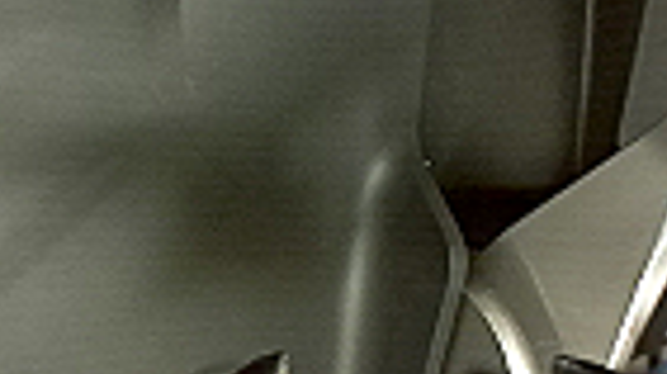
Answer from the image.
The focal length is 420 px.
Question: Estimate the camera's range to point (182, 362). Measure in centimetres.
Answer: 19.1 cm.

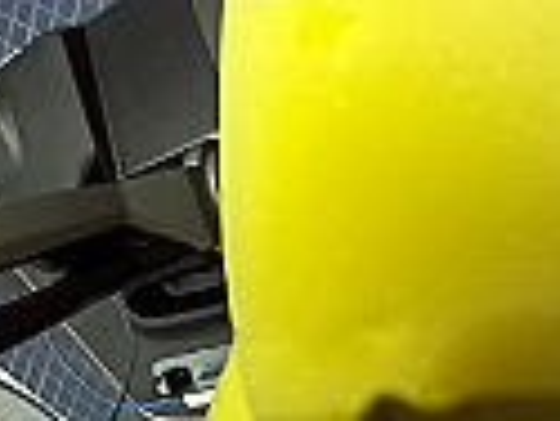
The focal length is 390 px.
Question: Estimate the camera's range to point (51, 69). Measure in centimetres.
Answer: 49.2 cm.

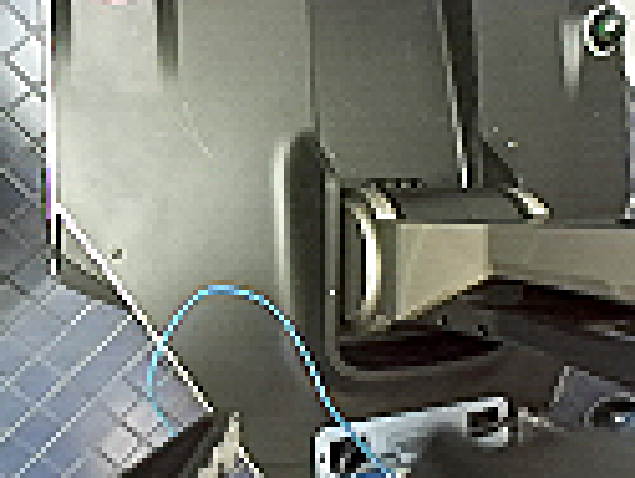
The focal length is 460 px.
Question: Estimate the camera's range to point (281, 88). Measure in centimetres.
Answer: 41.5 cm.

